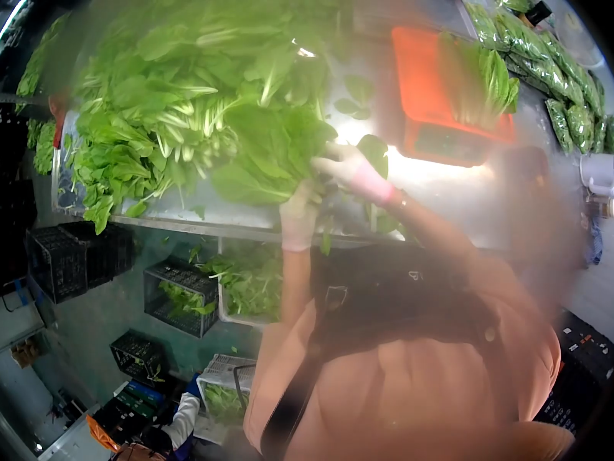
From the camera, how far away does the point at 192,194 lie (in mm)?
521

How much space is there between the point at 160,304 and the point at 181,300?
0.494ft

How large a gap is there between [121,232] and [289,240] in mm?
1464

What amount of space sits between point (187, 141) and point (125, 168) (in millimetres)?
197

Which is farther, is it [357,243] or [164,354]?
[164,354]

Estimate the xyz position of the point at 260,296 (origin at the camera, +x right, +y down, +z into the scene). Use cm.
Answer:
(-21.7, 31.4, 108.6)

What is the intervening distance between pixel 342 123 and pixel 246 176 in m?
0.268

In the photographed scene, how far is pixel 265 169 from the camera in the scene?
0.338 metres

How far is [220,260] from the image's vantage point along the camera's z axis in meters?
1.058

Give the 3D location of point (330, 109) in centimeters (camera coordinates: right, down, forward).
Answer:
(5.7, -26.4, 47.1)

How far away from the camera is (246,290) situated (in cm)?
110.9

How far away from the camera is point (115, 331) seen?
122.2 centimetres

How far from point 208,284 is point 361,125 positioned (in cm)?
114.2

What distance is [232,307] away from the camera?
113.1cm

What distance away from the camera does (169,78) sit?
1.092 feet

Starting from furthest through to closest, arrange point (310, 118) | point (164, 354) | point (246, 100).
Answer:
point (164, 354) > point (246, 100) > point (310, 118)

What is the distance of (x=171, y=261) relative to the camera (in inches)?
51.32

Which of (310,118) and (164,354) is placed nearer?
(310,118)

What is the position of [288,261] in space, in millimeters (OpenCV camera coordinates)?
(-32, 55, 418)

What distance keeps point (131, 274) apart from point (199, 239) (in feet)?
2.210

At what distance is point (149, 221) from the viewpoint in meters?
0.522

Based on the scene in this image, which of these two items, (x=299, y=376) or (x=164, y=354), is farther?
(x=164, y=354)

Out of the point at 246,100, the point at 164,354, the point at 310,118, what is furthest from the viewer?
the point at 164,354
